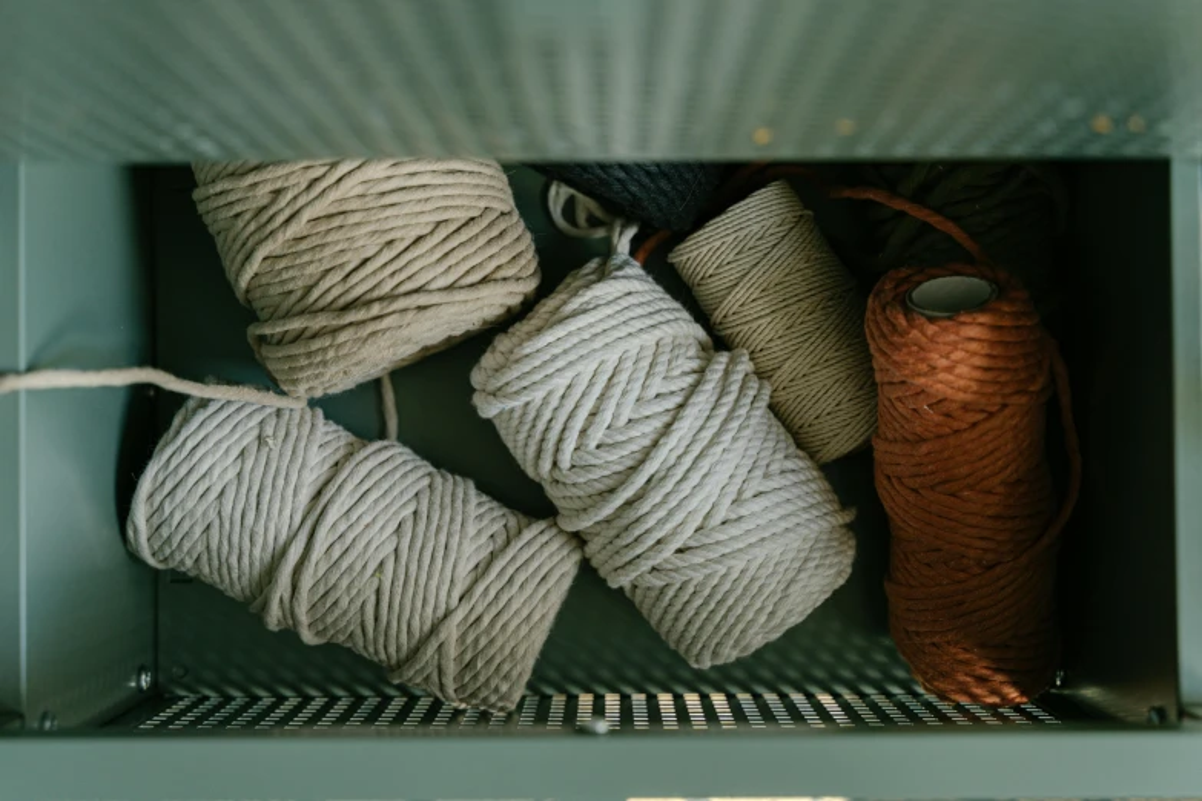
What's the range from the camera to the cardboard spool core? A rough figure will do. about 593 mm
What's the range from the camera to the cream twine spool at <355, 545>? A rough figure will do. about 611 mm
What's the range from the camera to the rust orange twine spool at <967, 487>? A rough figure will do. about 600 mm
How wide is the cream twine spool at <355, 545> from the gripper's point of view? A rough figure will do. about 96 mm
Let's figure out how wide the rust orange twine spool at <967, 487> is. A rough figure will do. about 88 mm
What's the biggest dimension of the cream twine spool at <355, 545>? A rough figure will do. about 193 mm
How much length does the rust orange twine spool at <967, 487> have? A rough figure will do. about 213 mm
